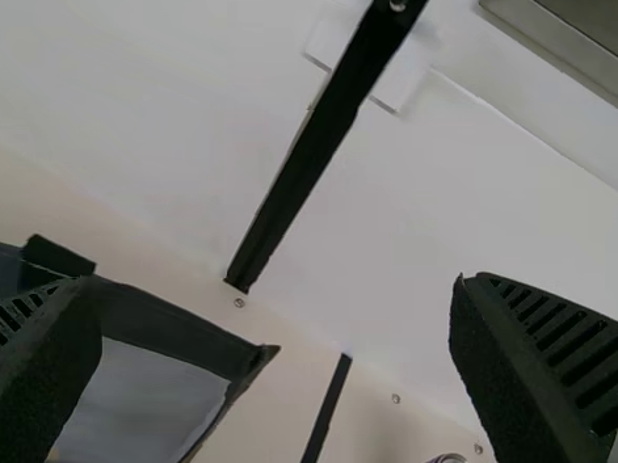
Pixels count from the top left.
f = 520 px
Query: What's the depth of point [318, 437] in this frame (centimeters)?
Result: 63
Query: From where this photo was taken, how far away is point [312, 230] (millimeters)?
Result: 605
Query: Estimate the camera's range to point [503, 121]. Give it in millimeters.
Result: 454
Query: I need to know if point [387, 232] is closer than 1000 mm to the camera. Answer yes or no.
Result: Yes.
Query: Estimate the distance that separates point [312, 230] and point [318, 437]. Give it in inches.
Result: 10
